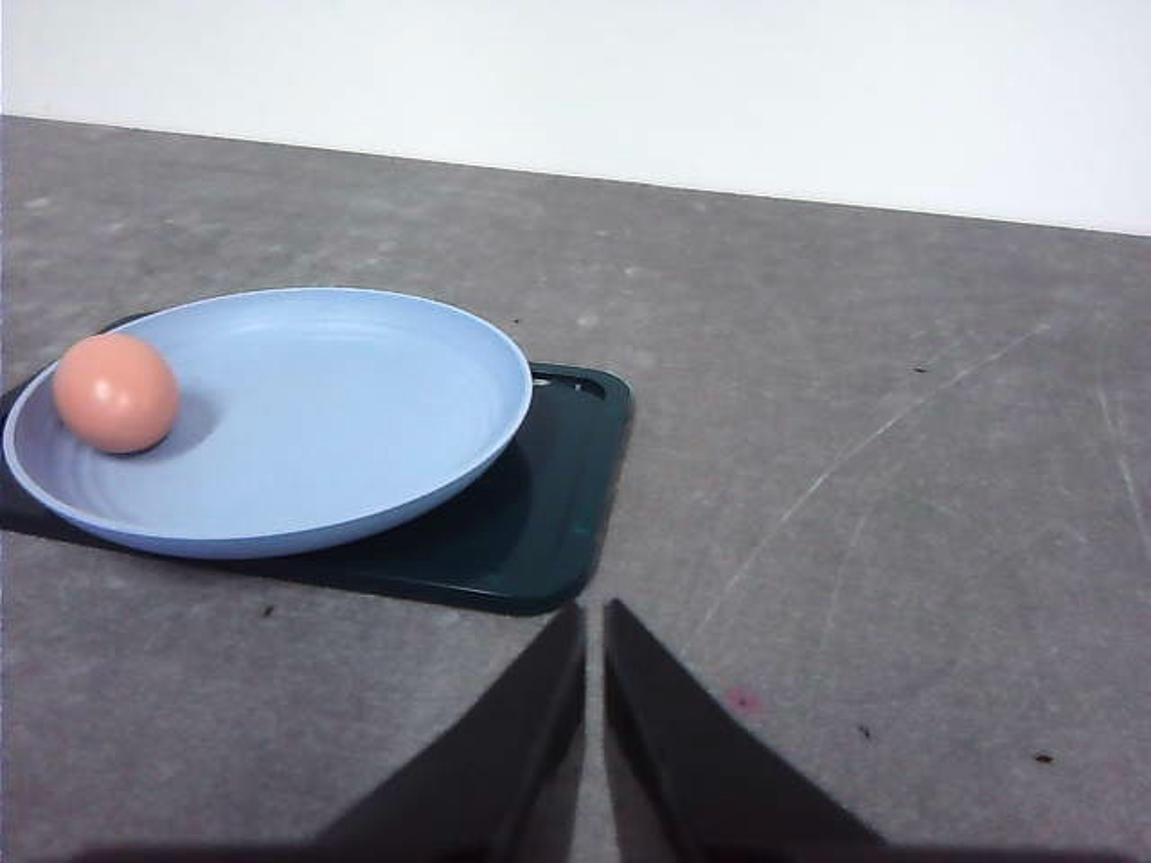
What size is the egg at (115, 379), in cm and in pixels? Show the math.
Physical size ≈ 4.9 cm
Endpoints: (115, 333), (115, 452)
Size in the image = 452 - 333 = 119 px
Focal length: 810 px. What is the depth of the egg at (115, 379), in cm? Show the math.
Depth = focal length · physical size / size in the image = 810 · 4.9 / 119 = 33.4 cm
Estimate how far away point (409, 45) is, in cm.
67.0
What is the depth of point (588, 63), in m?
0.66
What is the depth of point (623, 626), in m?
0.11
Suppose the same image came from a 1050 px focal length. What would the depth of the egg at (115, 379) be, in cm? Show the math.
Depth = focal length · physical size / size in the image = 1050 · 4.9 / 119 = 43.2 cm
